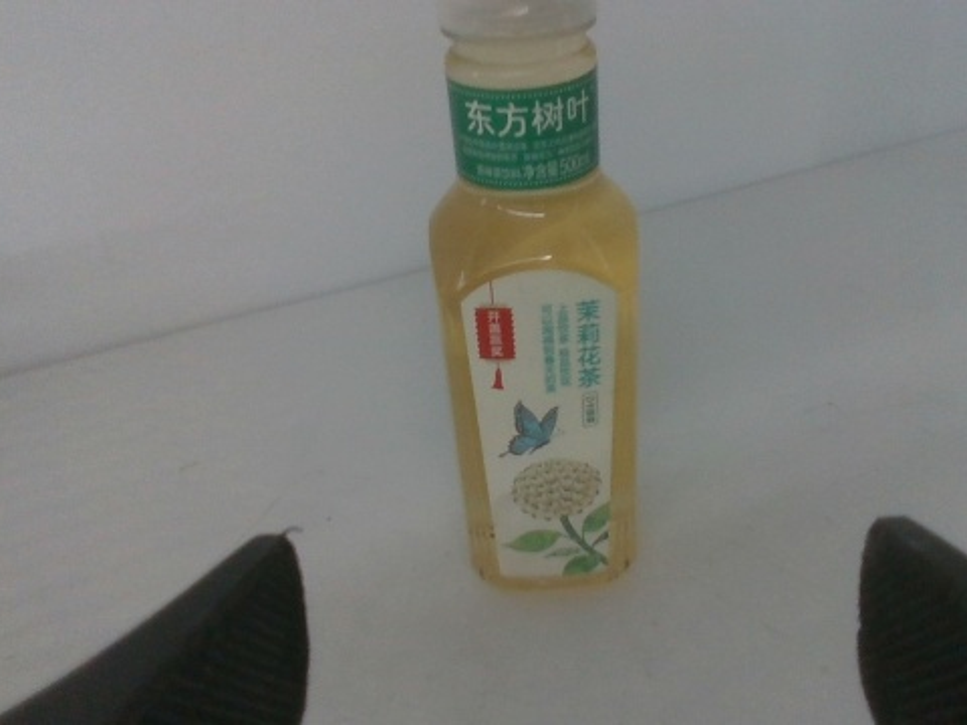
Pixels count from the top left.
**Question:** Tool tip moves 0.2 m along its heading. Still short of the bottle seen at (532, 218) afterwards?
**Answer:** Nope

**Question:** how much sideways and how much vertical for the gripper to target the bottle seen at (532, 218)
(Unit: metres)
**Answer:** Left by 0.008 m; up by 0.021 m

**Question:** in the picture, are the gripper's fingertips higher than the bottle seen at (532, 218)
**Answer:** Nope

